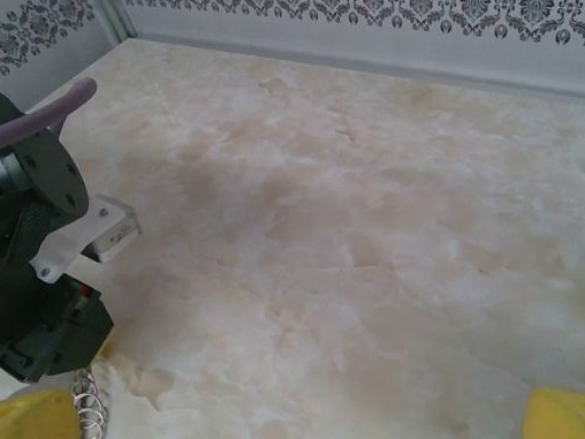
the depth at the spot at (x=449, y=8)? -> 0.498 meters
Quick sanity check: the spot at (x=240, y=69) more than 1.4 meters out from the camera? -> no
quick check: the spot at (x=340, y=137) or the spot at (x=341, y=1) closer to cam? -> the spot at (x=340, y=137)
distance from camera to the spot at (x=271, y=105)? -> 0.561 meters
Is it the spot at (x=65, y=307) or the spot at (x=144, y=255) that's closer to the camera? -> the spot at (x=65, y=307)
